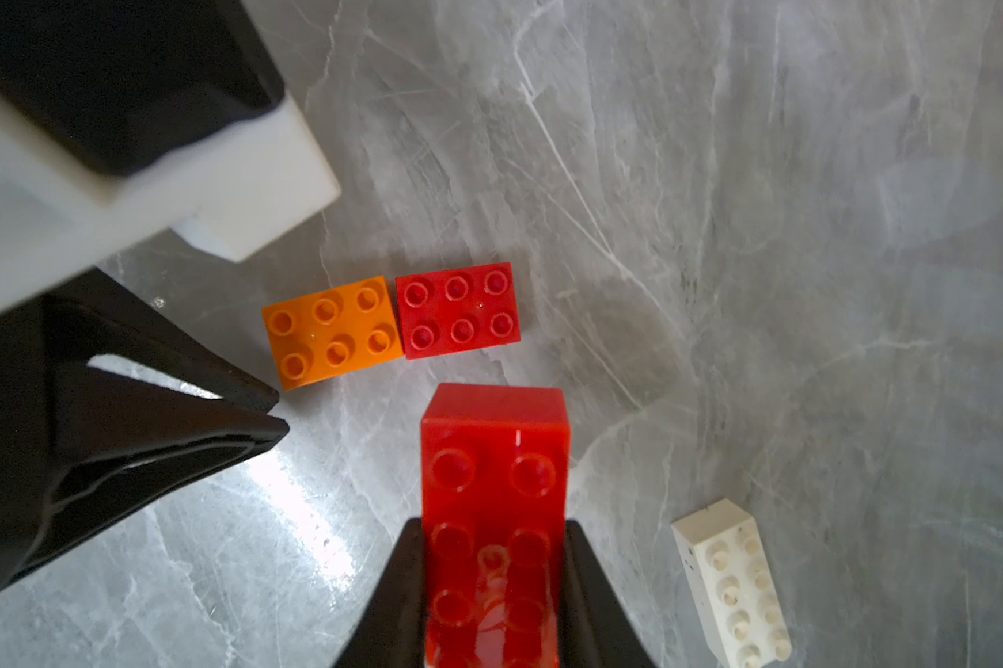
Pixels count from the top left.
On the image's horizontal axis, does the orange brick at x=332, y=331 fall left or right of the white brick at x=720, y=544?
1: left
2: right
1

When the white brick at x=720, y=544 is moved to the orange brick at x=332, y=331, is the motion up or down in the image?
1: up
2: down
1

